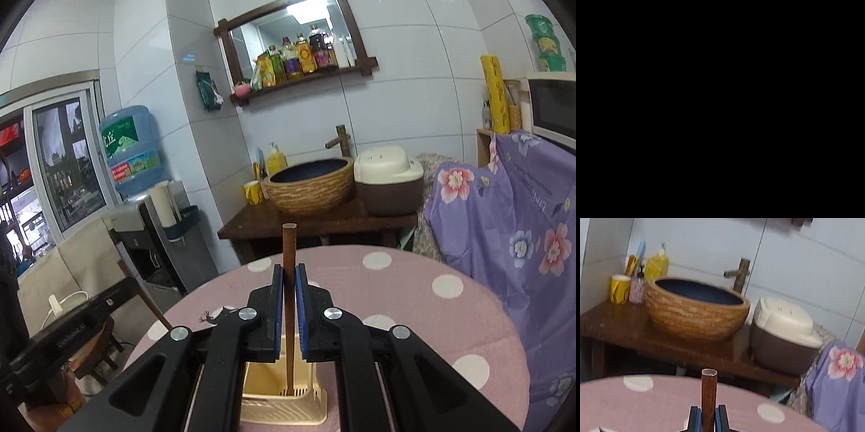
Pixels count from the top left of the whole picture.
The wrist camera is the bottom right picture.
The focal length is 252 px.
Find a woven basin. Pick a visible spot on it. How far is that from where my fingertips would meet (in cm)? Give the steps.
Where the fingertips would meet: pixel (707, 414), depth ≈ 13.1 cm
Woven basin: pixel (697, 309), depth ≈ 74.7 cm
Forward = object depth − fingertip depth = 74.7 − 13.1 = 61.6 cm
Right of the fingertips ≈ -3.0 cm
Down from the fingertips ≈ -15.2 cm
Straight-line distance = √(forward² + right² + down²) = √(61.6² + (-3.0)² + (-15.2)²) = 63.5 cm
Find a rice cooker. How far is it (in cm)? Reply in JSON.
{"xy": [784, 336], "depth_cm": 70.5}
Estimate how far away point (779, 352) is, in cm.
73.0
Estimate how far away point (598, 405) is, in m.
0.452
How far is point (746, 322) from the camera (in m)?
1.129
